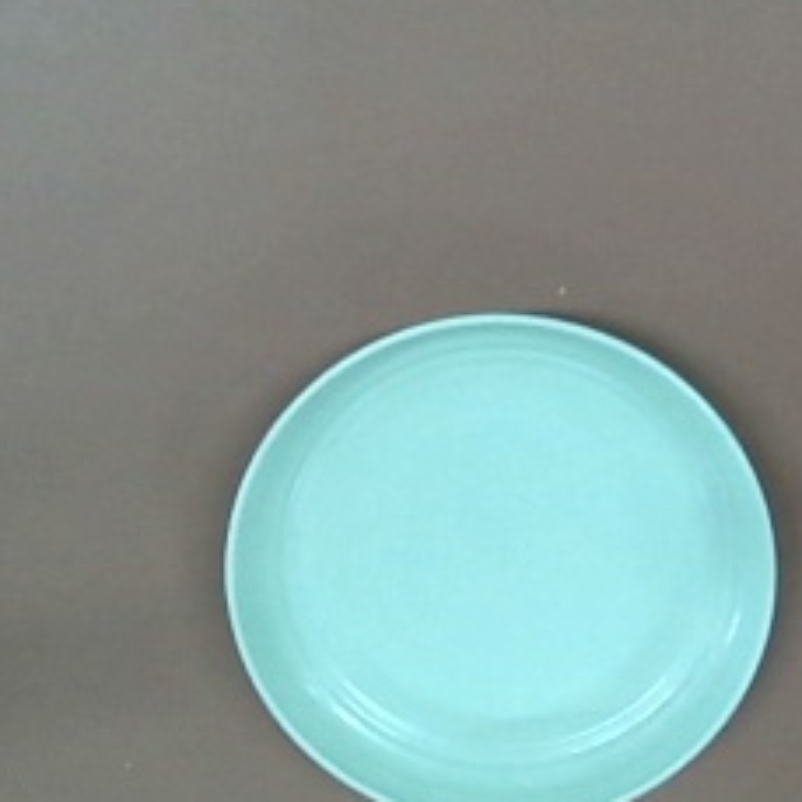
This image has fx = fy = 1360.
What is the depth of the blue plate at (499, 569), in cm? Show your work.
True span ≈ 19.6 cm
Edges: (229, 572), (775, 572)
Span in the image = 775 - 229 = 546 px
Distance from the camera = focal length × true span / span in the image = 1360 × 19.6 / 546 = 48.8 cm
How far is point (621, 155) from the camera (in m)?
0.473
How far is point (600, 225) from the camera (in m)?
0.479
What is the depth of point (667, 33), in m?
0.463
